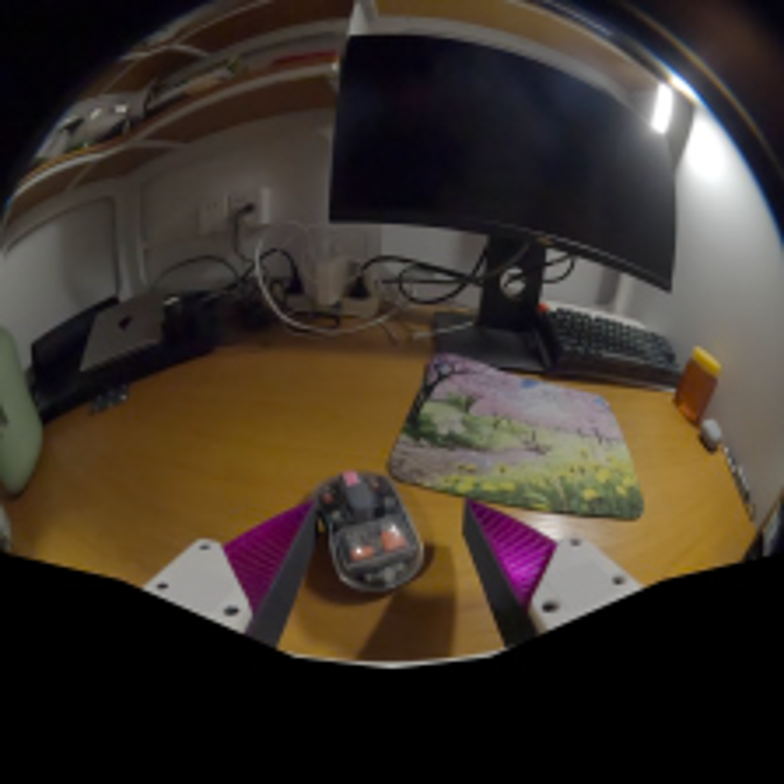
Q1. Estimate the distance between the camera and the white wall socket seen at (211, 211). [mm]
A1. 503

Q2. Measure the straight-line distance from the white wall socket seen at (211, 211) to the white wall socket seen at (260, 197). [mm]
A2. 131

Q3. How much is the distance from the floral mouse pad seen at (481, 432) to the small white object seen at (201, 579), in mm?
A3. 276

